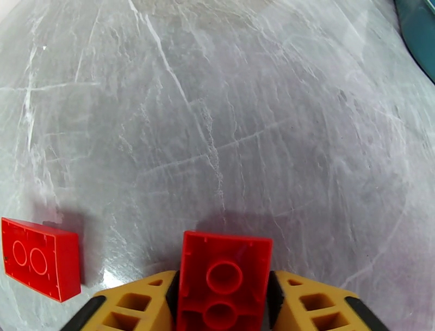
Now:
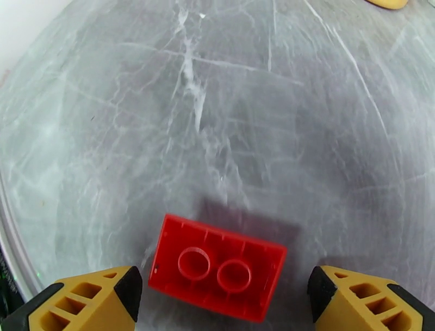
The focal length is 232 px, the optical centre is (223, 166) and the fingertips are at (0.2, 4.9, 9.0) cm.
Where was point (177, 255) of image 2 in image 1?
[12, 247]
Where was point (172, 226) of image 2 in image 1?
[5, 226]
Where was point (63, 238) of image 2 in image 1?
out of view
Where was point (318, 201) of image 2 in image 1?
[108, 190]
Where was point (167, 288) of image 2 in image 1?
[13, 274]
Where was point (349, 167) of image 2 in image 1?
[136, 150]
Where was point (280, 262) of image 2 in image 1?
[55, 247]
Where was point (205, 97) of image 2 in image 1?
[34, 121]
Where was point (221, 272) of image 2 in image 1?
[31, 258]
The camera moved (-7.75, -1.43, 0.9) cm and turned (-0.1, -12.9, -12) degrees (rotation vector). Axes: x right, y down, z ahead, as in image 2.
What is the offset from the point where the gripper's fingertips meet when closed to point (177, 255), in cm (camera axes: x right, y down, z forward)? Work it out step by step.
Match in image 1: (12, 247)
Lens distortion: too large to triangulate
Depth by eye: about 8.3 cm
Right of the camera: about -1.8 cm
Down from the camera: about 3.4 cm
Offset = (right, down, depth) - fingertips = (-1.8, 3.4, 8.3) - (0.2, 4.9, 9.0) = (-2.0, -1.5, -0.7) cm
Between the fingers? maybe
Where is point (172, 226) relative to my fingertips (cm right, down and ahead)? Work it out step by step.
Match in image 1: (5, 226)
Lens distortion: too large to triangulate
Depth by eye: about 8.5 cm
Right of the camera: about -2.0 cm
Down from the camera: about 2.3 cm
Offset = (right, down, depth) - fingertips = (-2.0, 2.3, 8.5) - (0.2, 4.9, 9.0) = (-2.2, -2.6, -0.5) cm
Between the fingers? no
